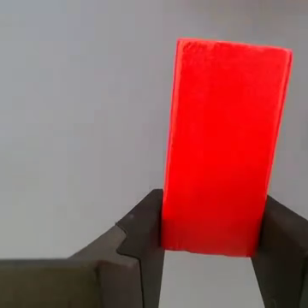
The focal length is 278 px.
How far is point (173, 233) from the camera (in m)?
0.085
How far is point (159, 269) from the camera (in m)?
0.087
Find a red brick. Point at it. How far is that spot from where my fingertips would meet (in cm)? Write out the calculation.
Where the fingertips would meet: at (203, 205), depth ~ 11.0 cm
Red brick: at (225, 146), depth ~ 7.8 cm
Forward = object depth - fingertip depth = 7.8 - 11.0 = -3.2 cm
Right of the fingertips ~ 0.3 cm
Down from the fingertips ~ -2.2 cm
Total distance = sqrt(forward**2 + right**2 + down**2) = sqrt((-3.2)**2 + 0.3**2 + (-2.2)**2) = 3.9 cm
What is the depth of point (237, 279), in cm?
17.5
